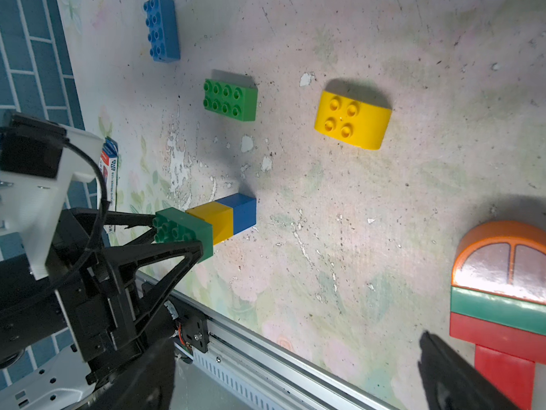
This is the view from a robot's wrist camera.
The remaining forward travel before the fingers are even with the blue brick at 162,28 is 12.6 in.
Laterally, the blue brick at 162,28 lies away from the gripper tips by 6.4 in to the left.
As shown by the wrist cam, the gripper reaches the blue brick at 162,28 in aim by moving up.
